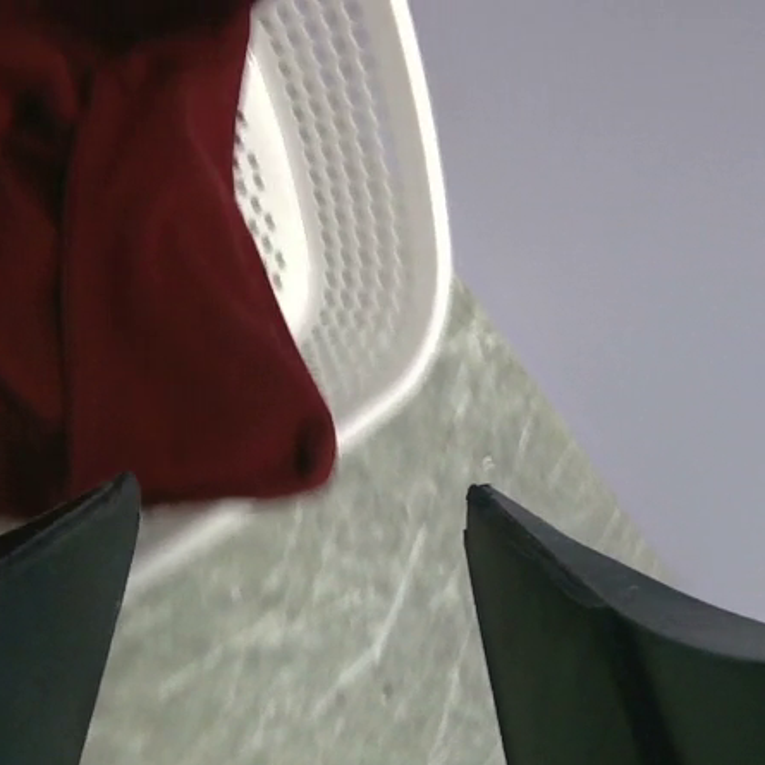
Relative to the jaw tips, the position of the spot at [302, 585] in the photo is lower.
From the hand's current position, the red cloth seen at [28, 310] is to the left.
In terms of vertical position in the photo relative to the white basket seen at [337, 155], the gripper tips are further down.
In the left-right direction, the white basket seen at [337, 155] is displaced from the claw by 9 mm to the right.
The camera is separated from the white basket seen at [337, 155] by 350 mm.
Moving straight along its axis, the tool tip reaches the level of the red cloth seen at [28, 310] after 82 mm.
